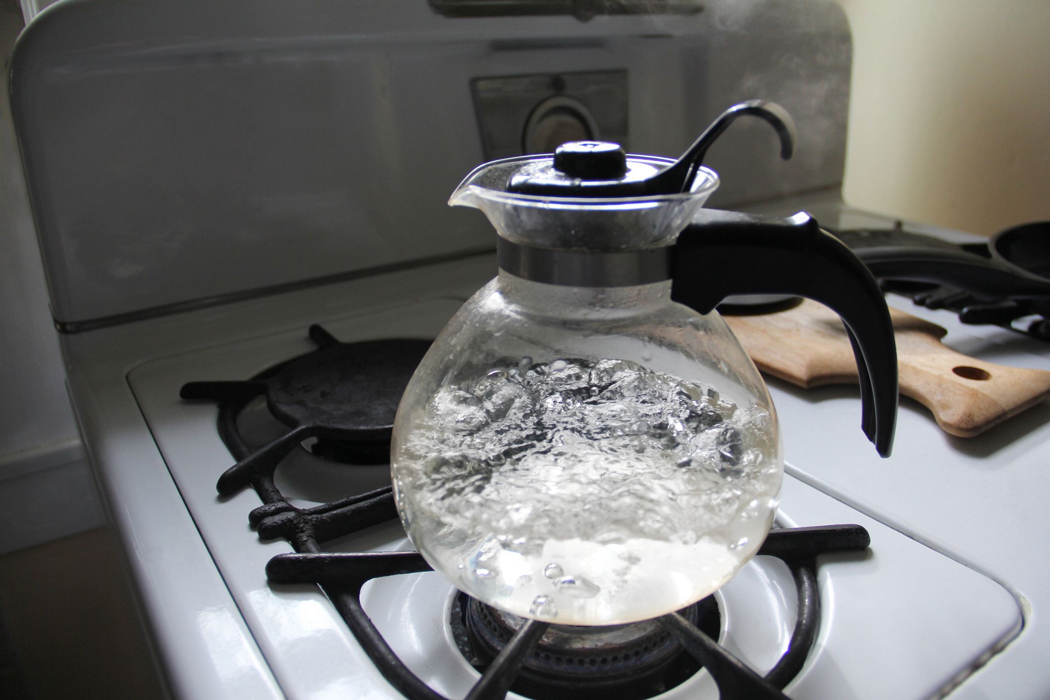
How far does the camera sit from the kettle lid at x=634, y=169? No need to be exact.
~38 cm
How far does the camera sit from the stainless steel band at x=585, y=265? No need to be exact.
~37 cm
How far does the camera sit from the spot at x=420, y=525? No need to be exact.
~39 cm
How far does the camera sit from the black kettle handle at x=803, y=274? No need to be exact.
~38 cm
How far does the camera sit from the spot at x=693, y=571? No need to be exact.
~36 cm
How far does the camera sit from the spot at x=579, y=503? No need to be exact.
~38 cm
